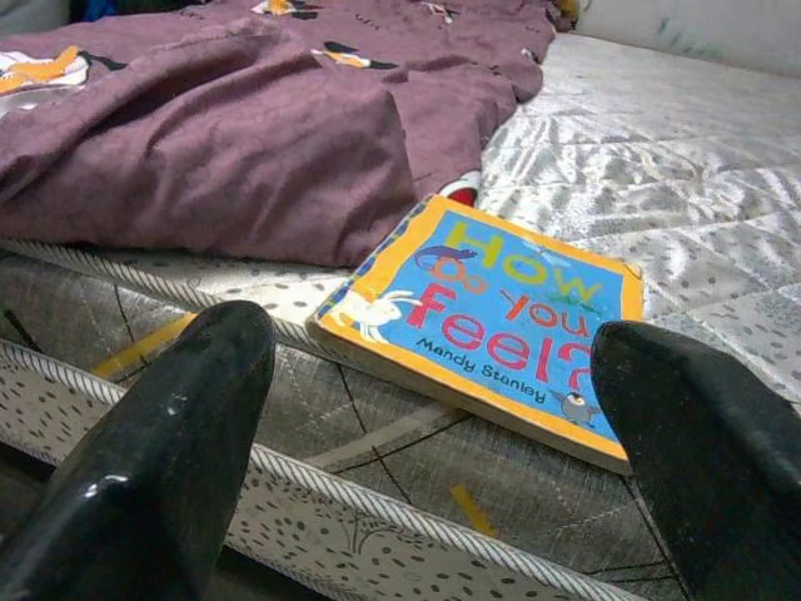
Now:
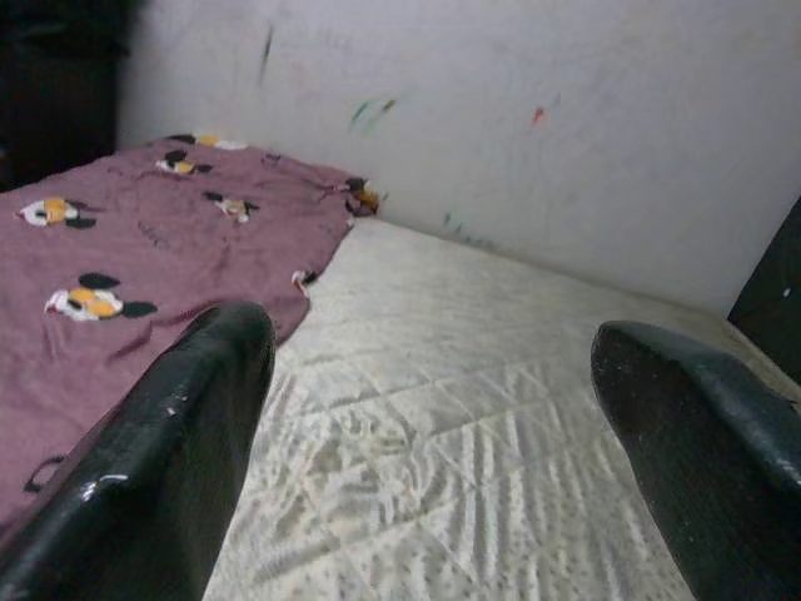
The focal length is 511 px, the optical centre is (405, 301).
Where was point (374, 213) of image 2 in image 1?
[573, 27]
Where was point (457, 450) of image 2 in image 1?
[760, 182]
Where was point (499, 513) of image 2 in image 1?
out of view
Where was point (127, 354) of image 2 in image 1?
[396, 83]
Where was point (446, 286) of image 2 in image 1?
[678, 80]
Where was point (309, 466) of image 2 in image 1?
[603, 174]
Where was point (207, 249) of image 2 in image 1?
[427, 34]
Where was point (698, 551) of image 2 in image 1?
on the gripper
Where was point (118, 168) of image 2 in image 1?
out of view
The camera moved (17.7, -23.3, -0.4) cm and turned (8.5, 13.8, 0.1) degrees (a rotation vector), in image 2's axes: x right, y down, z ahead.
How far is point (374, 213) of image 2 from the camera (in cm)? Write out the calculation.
Same point in image 1: (573, 27)
Lens distortion: small
With the camera's turn undone = (573, 27) rotated by (-8.5, -13.8, -0.1) degrees = (438, 128)
Parallax in y = 128 - 213 = -85 px
Pixels from centre = 128 - 301 = -173 px
Depth = (focal length · move down - pixels from centre · move ahead) / parallax = (511 · (-23.3) - (-173) · (-0.4)) / (-85) = (-11906.3 - 69.2) / (-85) = -11975.5 / (-85) = 140.9 cm
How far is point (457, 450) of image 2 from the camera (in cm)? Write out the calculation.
Same point in image 1: (760, 182)
Lens distortion: small
With the camera's turn undone = (760, 182) rotated by (-8.5, -13.8, -0.1) degrees = (596, 269)
Parallax in y = 269 - 450 = -181 px
Pixels from centre = 269 - 301 = -32 px
Depth = (focal length · move down - pixels from centre · move ahead) / parallax = (511 · (-23.3) - (-32) · (-0.4)) / (-181) = (-11906.3 - 12.8) / (-181) = -11919.1 / (-181) = 65.9 cm
